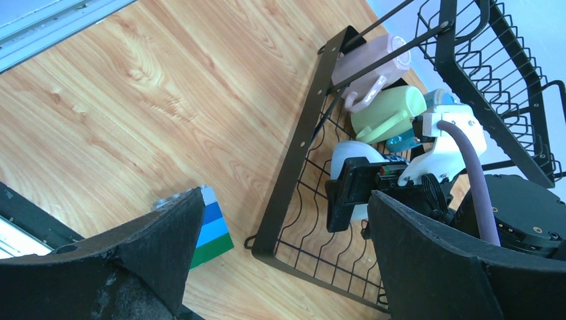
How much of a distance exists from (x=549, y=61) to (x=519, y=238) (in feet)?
2.113

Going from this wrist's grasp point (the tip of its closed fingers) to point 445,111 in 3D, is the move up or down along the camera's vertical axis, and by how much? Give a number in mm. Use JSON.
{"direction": "up", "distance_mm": 61}

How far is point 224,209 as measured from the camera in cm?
36.8

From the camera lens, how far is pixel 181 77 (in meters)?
0.371

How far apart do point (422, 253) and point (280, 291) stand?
1.108 feet

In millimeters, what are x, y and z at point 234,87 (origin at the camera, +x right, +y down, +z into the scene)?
(-77, -109, 414)

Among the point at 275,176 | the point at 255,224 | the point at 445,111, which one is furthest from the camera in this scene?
the point at 275,176

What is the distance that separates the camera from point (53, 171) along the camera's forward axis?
27.6 centimetres

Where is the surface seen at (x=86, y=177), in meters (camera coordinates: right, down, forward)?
(-0.205, 0.015, 0.290)

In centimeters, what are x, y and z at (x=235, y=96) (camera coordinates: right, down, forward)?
(-7.5, -9.5, 41.2)

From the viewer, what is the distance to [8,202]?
254 mm

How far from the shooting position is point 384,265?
0.404 feet

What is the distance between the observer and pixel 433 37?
295 mm

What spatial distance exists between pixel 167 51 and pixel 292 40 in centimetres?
22.1

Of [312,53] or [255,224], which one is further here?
[312,53]

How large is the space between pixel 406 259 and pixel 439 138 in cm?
16.4

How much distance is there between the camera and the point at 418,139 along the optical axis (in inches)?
9.97

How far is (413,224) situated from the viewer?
9.9cm

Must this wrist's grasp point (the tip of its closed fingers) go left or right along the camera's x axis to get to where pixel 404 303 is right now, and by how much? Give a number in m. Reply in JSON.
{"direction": "right", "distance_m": 0.043}

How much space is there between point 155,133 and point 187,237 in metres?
0.250

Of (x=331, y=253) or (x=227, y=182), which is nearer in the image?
(x=227, y=182)

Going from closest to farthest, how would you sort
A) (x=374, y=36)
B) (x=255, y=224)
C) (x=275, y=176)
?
(x=255, y=224)
(x=275, y=176)
(x=374, y=36)

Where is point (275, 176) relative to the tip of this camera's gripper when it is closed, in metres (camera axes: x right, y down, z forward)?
(-0.017, 0.003, 0.276)

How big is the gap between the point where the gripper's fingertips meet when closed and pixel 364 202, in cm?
16.8

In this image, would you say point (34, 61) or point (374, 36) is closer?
point (34, 61)

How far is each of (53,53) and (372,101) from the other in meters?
0.421

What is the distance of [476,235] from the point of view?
6.88 inches
